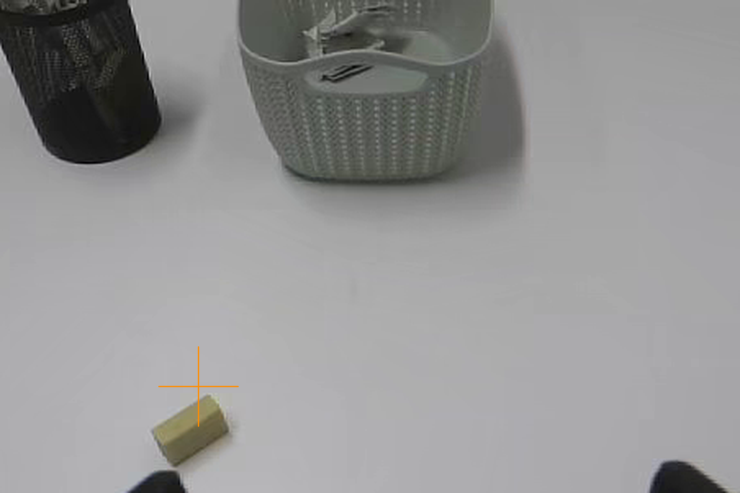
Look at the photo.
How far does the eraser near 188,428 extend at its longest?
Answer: about 3.1 cm
